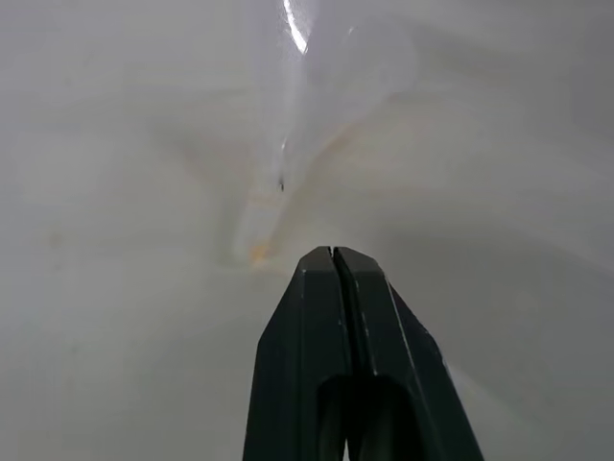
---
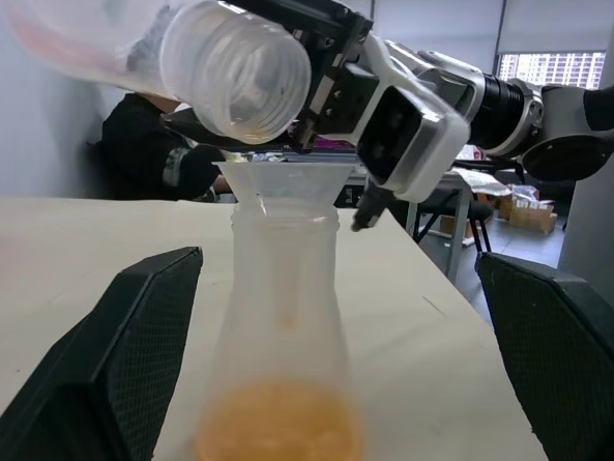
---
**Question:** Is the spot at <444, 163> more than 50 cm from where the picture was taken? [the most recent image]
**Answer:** Nope.

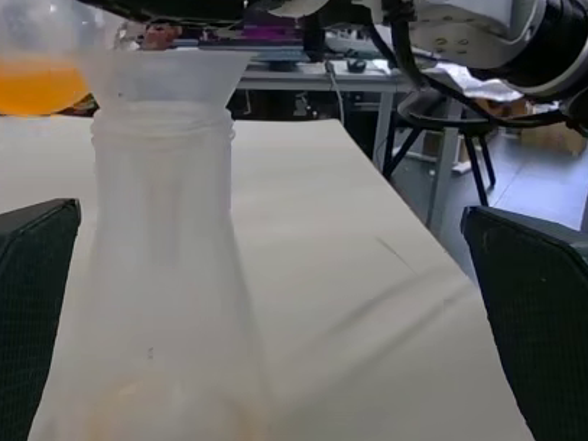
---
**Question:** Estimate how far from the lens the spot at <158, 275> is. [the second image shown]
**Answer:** About 7.5 cm.

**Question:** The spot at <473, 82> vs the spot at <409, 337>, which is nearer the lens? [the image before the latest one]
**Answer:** The spot at <473, 82>.

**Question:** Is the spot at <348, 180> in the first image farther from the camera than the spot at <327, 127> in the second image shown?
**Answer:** Nope.

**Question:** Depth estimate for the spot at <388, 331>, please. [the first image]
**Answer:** About 6.3 cm.

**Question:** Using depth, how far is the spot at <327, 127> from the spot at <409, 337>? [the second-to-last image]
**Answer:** About 20.4 cm.

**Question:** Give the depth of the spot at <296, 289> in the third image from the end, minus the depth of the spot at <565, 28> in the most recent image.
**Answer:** -24.9 cm.

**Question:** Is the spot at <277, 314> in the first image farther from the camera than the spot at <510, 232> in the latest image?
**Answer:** Nope.

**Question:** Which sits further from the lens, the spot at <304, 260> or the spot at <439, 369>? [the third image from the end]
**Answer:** The spot at <304, 260>.

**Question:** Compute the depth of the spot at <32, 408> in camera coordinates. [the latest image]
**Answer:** About 7.7 cm.

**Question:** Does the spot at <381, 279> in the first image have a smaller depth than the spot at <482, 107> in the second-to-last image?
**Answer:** Yep.

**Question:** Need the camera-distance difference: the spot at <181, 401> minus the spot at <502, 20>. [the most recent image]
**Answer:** About -4.8 cm.

